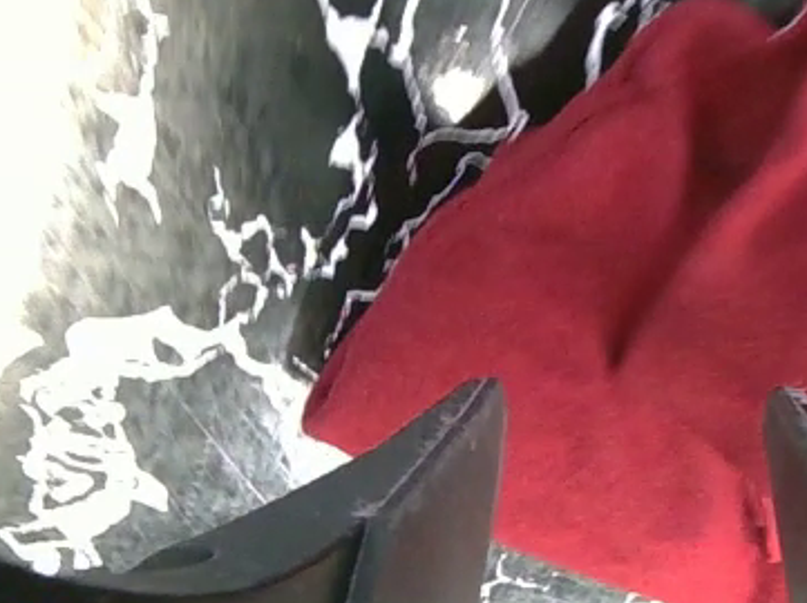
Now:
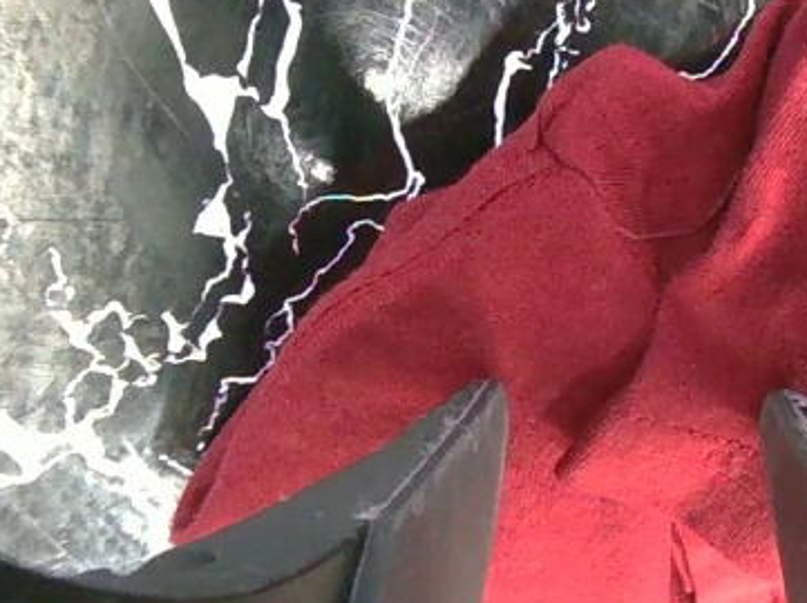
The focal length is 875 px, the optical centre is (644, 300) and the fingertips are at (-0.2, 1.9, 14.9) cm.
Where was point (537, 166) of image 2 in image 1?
[617, 107]
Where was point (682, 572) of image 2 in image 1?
[753, 501]
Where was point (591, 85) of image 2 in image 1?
[669, 32]
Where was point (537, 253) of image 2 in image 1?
[612, 186]
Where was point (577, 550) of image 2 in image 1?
[653, 462]
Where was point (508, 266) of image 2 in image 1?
[585, 199]
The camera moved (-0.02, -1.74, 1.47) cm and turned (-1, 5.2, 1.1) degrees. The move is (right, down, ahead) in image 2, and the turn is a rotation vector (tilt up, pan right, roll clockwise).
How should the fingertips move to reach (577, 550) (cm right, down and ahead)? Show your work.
Same point in image 1: (653, 462)
Lens distortion: small
With the camera's turn undone = (653, 462) rotated by (1, -5.2, -1.1) degrees = (577, 447)
Parallax in y = 447 - 550 = -103 px
Pixels from centre = 447 - 300 = 147 px
Depth = (focal length * move down - pixels from centre * move ahead) / parallax = (875 * (-1.74) - 147 * 1.47) / (-103) = (-1522.5 - 216.09) / (-103) = -1738.59 / (-103) = 16.9 cm
Right of the camera = (x - centre x) * depth / focal length = (577 - 644) * 16.9 / 875 = -1.3 cm
Down from the camera = (y - centre y) * depth / focal length = (550 - 300) * 16.9 / 875 = 4.8 cm
From the fingertips = (right, down, depth) - fingertips = (-1.3, 4.8, 16.9) - (-0.2, 1.9, 14.9) = (-1.1, 2.9, 2.0) cm
Would the fingertips close on that exact spot? no
